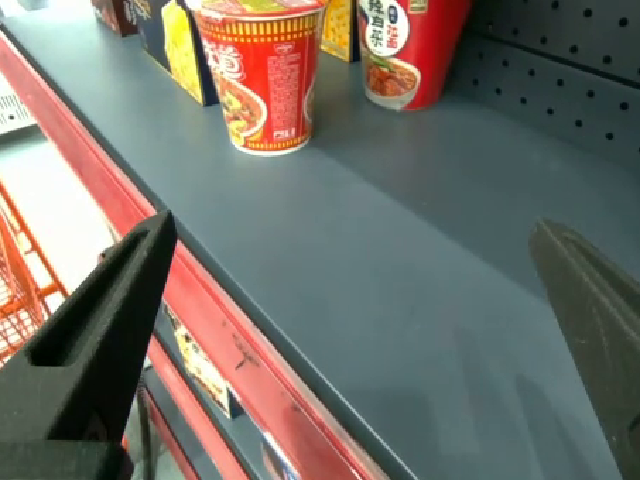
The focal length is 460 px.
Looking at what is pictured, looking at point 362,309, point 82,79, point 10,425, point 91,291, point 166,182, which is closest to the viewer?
point 10,425

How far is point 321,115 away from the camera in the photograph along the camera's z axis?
1.339 ft

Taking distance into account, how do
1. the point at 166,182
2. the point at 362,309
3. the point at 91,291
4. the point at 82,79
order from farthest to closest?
1. the point at 82,79
2. the point at 166,182
3. the point at 362,309
4. the point at 91,291

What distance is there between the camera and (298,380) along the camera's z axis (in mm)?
231

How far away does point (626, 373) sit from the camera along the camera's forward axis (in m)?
0.084

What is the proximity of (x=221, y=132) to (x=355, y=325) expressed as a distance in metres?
0.220

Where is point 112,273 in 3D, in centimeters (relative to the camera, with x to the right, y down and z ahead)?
(-4.3, 0.7, 9.7)

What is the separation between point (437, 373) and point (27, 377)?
0.192 m

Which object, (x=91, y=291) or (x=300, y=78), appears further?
(x=300, y=78)

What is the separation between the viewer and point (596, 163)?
0.349 m

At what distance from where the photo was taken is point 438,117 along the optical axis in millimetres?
404

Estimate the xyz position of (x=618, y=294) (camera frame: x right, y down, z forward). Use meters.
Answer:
(0.061, 0.011, 0.093)

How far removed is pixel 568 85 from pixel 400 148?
5.66 inches

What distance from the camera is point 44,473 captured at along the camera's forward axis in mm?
59

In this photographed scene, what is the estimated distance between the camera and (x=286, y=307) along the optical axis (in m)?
0.259

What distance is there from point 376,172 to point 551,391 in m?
0.190

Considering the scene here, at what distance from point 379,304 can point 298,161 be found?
0.146 meters

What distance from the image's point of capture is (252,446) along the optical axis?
0.559 m

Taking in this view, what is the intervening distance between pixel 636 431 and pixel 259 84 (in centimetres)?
29.8

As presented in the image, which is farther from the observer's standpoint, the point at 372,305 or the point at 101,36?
the point at 101,36

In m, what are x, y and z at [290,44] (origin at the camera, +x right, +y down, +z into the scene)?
(-0.019, -0.130, 0.307)

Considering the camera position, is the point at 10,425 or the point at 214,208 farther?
the point at 214,208

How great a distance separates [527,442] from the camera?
203 mm
